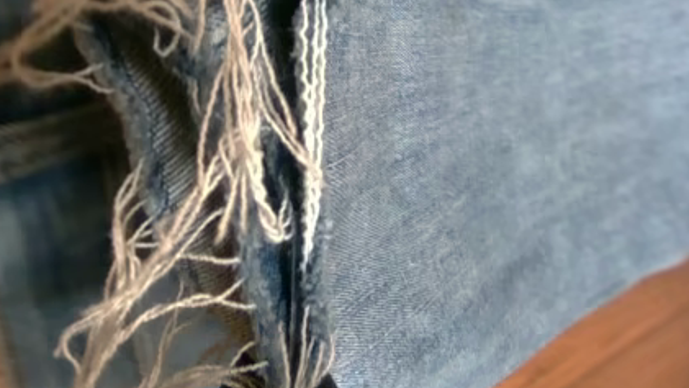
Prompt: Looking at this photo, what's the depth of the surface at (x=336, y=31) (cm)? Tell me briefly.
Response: 20.0 cm from the camera.

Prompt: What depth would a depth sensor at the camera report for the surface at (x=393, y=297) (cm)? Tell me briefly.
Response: 25.2 cm.

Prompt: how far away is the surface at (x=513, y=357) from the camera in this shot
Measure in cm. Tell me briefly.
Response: The surface at (x=513, y=357) sits about 32.0 cm away.

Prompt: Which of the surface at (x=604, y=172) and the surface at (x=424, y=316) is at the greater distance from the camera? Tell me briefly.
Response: The surface at (x=604, y=172) is further away.

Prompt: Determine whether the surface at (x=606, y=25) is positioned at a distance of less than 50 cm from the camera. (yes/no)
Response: yes

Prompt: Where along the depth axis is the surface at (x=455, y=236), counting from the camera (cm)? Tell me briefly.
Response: Close to 26.7 cm.

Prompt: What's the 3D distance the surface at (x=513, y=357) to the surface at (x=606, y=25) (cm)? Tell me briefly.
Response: I'd say 19.0 cm.

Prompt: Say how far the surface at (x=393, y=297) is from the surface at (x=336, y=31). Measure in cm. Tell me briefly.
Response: Straight line: 12.3 cm.

